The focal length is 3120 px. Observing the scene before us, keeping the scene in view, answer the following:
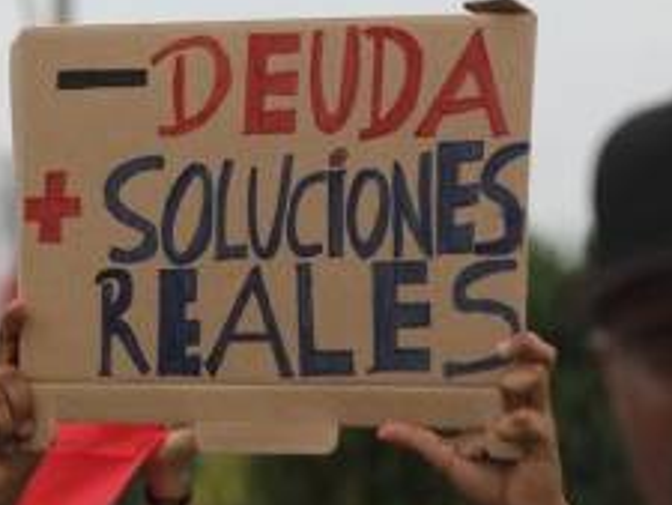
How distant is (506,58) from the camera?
4213 mm

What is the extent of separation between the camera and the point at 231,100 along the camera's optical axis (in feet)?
14.0

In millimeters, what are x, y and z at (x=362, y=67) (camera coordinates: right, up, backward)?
(36, 251, -4267)

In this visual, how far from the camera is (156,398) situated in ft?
13.9

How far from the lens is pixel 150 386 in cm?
423

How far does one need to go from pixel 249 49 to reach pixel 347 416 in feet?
1.71

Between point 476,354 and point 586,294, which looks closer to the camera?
point 586,294

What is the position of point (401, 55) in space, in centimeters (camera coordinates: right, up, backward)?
(9, 27, -425)

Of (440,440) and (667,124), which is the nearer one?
(667,124)

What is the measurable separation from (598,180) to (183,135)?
5.91 ft

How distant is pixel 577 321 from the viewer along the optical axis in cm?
258

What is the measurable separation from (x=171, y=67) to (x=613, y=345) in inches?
73.0

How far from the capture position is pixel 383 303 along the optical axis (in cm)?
420

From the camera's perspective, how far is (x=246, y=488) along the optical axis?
152ft

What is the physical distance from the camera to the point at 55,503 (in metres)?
5.89

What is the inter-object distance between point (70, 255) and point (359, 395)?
44cm

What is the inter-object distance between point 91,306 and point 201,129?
11.2 inches

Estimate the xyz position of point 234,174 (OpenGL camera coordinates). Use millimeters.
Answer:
(-139, 106, -4270)

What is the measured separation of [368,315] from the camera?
421 centimetres

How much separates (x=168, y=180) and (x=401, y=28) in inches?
14.9
